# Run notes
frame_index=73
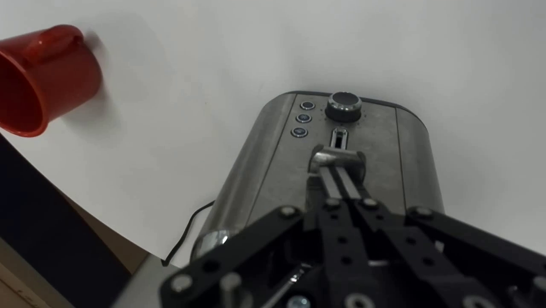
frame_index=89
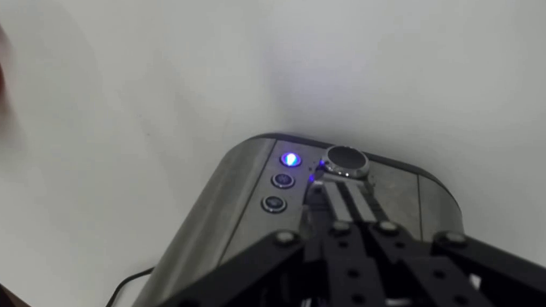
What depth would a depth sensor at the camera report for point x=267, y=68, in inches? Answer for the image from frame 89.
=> The depth is 9.4 inches.
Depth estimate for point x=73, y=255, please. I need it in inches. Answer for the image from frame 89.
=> 15.0 inches.
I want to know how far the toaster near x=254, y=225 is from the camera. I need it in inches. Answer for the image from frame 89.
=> It's about 6.9 inches away.
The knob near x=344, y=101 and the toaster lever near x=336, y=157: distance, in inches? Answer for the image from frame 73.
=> About 3.0 inches apart.
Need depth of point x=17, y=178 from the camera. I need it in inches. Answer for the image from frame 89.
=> I'd estimate 13.9 inches.
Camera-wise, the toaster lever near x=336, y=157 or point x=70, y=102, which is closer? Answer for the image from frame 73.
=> The toaster lever near x=336, y=157 is closest.
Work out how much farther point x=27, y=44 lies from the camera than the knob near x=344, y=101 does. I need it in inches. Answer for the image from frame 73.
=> Just about 2.0 inches.
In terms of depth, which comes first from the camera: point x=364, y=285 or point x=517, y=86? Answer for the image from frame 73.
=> That would be point x=364, y=285.
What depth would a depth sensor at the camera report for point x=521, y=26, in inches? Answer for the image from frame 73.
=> Its depth is about 8.7 inches.
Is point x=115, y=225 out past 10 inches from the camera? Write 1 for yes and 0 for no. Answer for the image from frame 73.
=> 1
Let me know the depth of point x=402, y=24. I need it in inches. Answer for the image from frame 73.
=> 9.5 inches from the camera.
